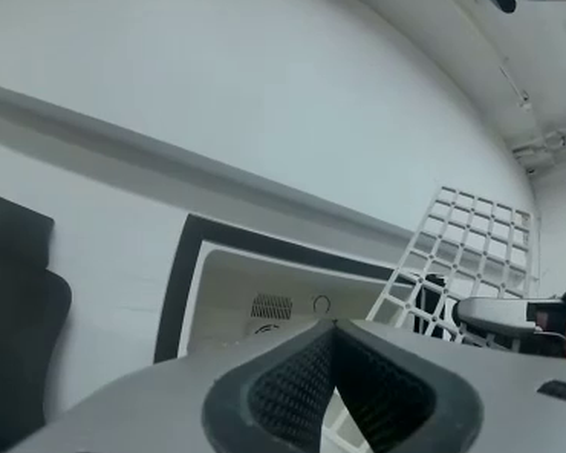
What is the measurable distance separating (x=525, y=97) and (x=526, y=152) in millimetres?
1096

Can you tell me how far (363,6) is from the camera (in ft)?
3.72

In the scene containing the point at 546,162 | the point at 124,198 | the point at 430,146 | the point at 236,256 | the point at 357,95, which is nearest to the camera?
the point at 236,256

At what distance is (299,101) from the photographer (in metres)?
0.85

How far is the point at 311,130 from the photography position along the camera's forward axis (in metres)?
0.86

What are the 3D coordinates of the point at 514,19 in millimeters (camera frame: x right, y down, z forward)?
(1650, -1574, 765)

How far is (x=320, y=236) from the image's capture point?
3.018ft

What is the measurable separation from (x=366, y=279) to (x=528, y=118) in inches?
109.61

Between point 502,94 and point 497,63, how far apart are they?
0.49 meters

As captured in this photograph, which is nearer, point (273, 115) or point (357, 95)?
point (273, 115)

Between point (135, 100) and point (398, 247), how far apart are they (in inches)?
48.78

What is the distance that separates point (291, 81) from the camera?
2.797 feet

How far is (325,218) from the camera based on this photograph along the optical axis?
0.93 m

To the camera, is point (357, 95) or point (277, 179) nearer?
point (277, 179)

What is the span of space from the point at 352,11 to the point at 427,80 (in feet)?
2.39

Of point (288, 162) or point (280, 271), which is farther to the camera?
point (288, 162)

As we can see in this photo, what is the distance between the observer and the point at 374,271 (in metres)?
0.32

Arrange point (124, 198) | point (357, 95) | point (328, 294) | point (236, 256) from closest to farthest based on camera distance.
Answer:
point (236, 256) → point (328, 294) → point (124, 198) → point (357, 95)

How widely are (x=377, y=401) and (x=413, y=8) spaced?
204.6 cm

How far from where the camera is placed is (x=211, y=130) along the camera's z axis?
28.58 inches

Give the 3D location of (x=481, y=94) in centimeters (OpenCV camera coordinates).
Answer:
(176.7, -121.9, 141.2)

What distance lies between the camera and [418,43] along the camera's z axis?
50.17 inches

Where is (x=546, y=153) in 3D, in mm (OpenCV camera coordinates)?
(3107, -829, 1561)
